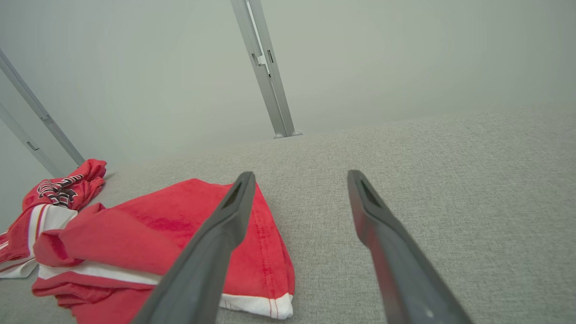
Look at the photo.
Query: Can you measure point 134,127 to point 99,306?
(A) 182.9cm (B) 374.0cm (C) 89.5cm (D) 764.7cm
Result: C
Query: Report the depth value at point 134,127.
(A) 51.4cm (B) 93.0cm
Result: B
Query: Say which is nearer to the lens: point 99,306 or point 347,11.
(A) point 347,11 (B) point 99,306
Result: B
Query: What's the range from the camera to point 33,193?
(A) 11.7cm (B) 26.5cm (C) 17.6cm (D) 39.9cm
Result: D
